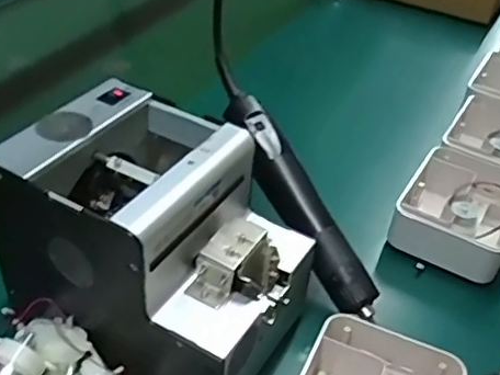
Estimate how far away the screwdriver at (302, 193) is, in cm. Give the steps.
Opposite edges: (231, 97), (368, 319)
Actual span parallel to the image plane ≈ 20.6 cm
Span in pixels = √((368 − 231)² + (319 − 97)²) = 261 px
Focal length ≈ 610 px
Depth = focal length × actual span ÷ span in pixels = 610 × 20.6 ÷ 261 = 48.1 cm
